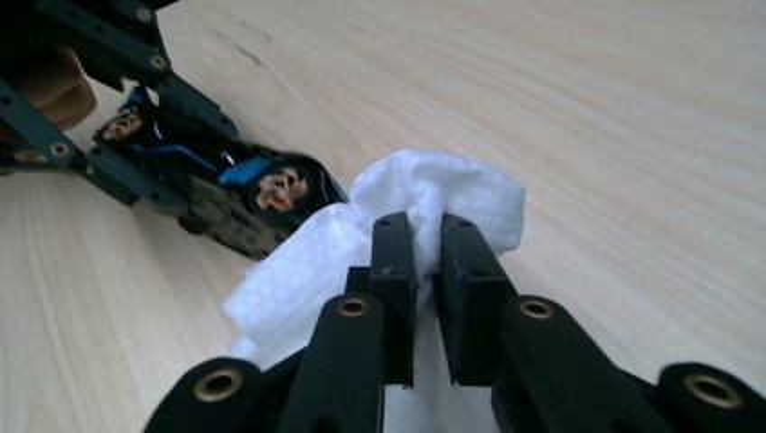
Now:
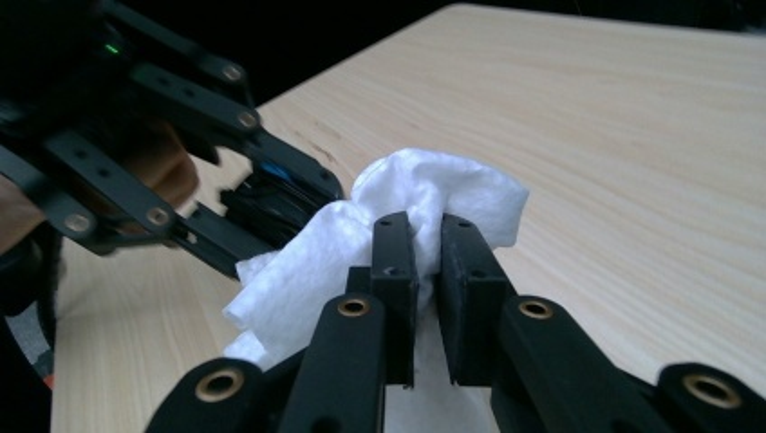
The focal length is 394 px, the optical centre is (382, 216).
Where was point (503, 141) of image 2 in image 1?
[462, 48]
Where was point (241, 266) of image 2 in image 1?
moved
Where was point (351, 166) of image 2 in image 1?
[284, 74]
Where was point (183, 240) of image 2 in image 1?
moved
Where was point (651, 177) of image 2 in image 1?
[626, 91]
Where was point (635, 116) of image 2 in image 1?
[610, 26]
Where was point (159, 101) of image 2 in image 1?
moved
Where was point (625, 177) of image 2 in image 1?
[599, 90]
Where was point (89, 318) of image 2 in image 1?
out of view
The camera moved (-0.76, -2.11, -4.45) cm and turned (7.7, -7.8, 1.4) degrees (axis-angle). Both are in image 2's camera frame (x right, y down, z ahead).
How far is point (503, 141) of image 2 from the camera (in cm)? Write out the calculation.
Match in image 1: (462, 48)
Lens distortion: small
Corrected for the turn = (462, 48) rotated by (-7.7, 7.8, -1.4) degrees = (511, 100)
Parallax in y = 100 - 141 = -41 px
Pixels from centre = 100 - 216 = -116 px
Depth = (focal length × move down - pixels from centre × move ahead) / parallax = (394 × (-2.11) - (-116) × (-4.45)) / (-41) = (-831.34 - 516.2) / (-41) = -1347.54 / (-41) = 32.9 cm
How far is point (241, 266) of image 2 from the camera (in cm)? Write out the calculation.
Match in image 1: it moved, so can't triangulate
Estimated depth ≈ 12.3 cm
